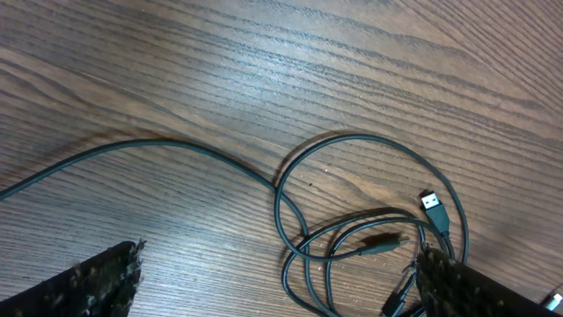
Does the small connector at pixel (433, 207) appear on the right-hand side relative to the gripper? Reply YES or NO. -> YES
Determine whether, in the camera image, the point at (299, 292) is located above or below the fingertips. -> below
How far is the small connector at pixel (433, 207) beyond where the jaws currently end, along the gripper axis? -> 0.134 meters
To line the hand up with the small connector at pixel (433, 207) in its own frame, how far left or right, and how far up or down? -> right: 0.132 meters, down: 0.074 meters
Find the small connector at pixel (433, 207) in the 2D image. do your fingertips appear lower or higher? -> lower
